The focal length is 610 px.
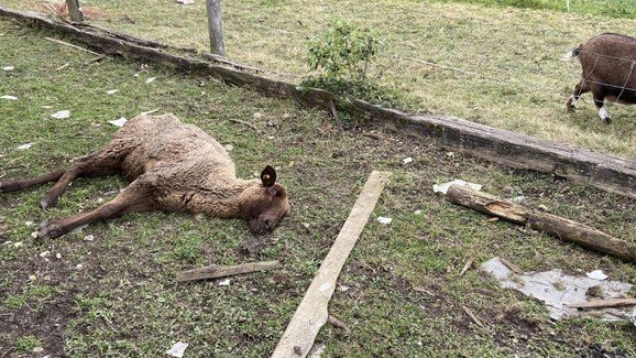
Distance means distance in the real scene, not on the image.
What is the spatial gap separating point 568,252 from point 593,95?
3320 mm

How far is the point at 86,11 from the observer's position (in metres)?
11.2

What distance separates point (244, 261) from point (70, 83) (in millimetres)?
4577

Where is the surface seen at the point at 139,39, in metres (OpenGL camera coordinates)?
(-2.49, 1.95, -8.81)

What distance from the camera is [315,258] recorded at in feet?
14.4

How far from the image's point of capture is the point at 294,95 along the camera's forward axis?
7.02 meters

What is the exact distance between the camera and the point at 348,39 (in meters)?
6.52

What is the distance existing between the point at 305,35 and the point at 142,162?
17.9 feet

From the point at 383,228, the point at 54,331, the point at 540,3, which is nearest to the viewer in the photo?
the point at 54,331

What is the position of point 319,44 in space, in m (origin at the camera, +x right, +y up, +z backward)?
(0.02, 1.43, -6.58)

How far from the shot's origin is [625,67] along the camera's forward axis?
661cm

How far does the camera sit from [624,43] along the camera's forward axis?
6.74 meters

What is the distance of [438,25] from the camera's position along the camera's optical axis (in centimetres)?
1068

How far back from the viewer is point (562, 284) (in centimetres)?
402

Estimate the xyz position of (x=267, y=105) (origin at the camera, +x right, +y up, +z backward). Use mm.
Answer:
(-563, 837, -7037)

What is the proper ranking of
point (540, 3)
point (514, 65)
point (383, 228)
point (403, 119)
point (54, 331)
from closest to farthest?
point (54, 331) → point (383, 228) → point (403, 119) → point (514, 65) → point (540, 3)

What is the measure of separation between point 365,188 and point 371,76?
317 cm

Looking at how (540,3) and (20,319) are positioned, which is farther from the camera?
(540,3)

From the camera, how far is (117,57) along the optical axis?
8.69 m

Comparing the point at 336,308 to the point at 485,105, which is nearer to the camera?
the point at 336,308

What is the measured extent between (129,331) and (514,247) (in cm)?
270

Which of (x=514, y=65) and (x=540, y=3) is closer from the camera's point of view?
(x=514, y=65)

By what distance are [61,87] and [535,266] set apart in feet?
19.6
